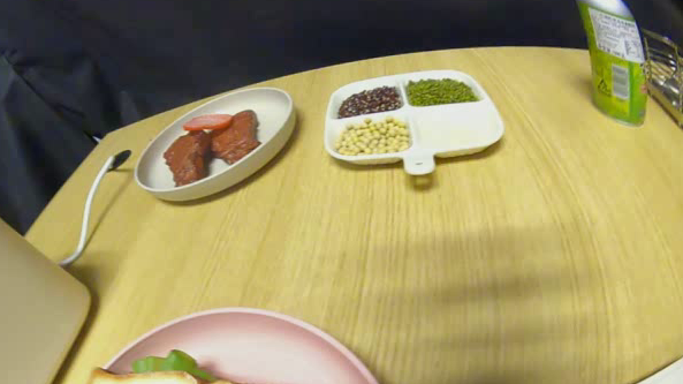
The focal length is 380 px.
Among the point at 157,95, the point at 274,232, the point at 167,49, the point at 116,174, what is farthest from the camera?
the point at 157,95

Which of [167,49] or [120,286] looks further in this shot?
[167,49]

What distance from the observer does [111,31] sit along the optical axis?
2.243ft

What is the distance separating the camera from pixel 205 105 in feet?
1.595

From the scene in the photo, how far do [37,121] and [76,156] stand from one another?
0.165 m

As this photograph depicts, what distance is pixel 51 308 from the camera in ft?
0.719

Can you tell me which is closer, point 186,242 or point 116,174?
point 186,242

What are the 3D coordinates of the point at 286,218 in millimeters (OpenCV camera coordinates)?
(-44, 24, 297)

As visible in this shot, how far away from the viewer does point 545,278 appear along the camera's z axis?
19.7 centimetres

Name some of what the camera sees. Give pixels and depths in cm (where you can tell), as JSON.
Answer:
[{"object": "green bottle", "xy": [612, 50]}, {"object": "metal rack", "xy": [677, 82]}, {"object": "pink plate", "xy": [349, 377], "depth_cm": 15.6}]

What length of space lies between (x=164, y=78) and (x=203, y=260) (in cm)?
68.6

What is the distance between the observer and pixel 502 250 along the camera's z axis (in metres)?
0.220

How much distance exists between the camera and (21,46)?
65.8 centimetres

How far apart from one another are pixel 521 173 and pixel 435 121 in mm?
93

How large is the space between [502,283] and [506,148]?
0.138 m

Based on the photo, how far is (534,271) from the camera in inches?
7.97

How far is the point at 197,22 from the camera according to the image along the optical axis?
63.0 cm

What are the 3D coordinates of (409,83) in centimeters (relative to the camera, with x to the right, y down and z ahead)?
(7.9, -13.3, 38.9)
